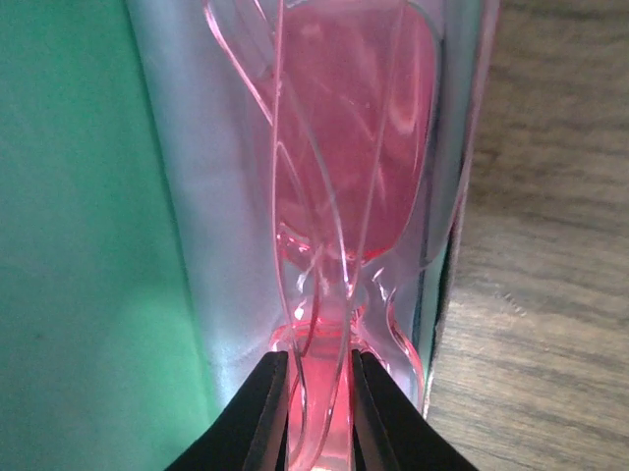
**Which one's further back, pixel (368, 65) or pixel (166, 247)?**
My answer is pixel (166, 247).

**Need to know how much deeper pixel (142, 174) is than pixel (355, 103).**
by 2.6 cm

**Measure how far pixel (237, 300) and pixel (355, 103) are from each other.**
It's about 6.3 cm.

